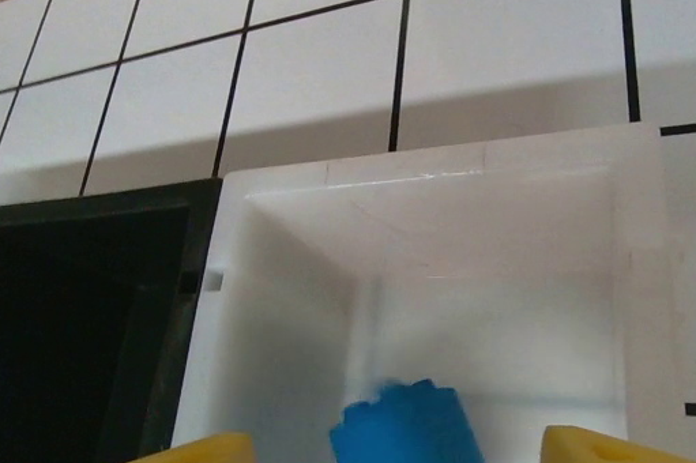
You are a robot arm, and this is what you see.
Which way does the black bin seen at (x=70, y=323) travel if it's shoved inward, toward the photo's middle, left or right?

Right.

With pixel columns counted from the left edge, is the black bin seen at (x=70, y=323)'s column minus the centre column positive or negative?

Negative.

